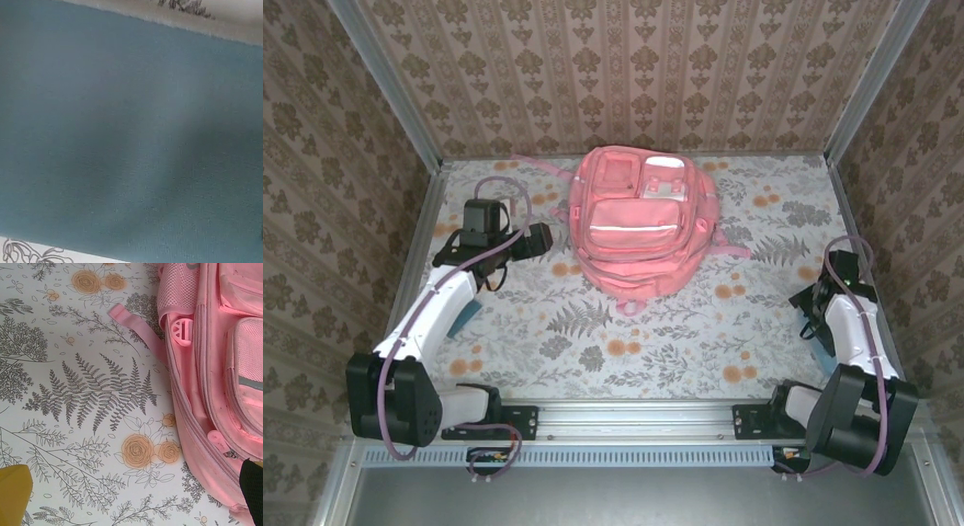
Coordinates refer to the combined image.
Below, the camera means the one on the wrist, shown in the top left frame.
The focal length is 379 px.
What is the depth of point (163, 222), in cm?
11.8
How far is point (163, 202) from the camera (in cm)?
11.8
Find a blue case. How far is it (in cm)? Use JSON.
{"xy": [95, 132], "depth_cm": 11.8}
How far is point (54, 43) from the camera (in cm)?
11.7
